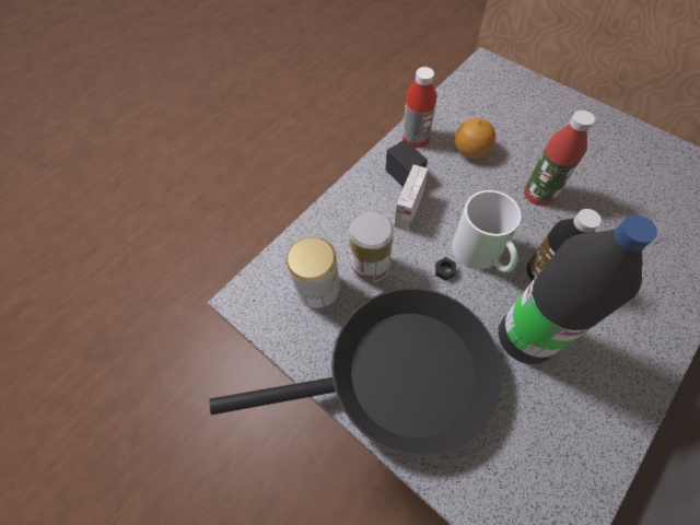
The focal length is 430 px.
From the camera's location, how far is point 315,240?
0.63 meters

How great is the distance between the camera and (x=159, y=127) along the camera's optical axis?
1949 millimetres

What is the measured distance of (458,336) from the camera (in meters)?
0.66

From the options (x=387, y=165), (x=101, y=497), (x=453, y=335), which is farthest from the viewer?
(x=101, y=497)

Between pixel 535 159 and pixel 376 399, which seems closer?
pixel 376 399

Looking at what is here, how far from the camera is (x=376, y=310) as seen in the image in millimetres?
666

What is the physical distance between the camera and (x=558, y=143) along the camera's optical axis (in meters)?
0.67

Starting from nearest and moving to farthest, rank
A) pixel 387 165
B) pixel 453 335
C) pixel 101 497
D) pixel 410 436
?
1. pixel 410 436
2. pixel 453 335
3. pixel 387 165
4. pixel 101 497

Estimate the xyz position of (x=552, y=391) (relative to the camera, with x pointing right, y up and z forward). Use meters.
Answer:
(0.298, -0.189, 0.624)

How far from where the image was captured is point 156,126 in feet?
6.41

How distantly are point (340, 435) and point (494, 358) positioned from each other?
0.83 meters

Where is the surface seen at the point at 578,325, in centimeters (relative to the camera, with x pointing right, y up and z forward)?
(26.4, -7.3, 49.3)

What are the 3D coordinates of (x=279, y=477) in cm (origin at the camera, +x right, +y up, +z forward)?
(-20.8, -63.4, 125.3)

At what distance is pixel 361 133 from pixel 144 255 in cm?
103.1

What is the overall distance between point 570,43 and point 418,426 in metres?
0.80

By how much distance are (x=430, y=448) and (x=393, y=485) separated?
0.78 m

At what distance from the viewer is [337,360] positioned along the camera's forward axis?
618mm

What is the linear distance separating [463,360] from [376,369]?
0.433ft

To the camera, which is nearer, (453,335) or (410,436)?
(410,436)

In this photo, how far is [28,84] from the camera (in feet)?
6.95

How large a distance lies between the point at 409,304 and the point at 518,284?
0.626 feet

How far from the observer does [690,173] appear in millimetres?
802
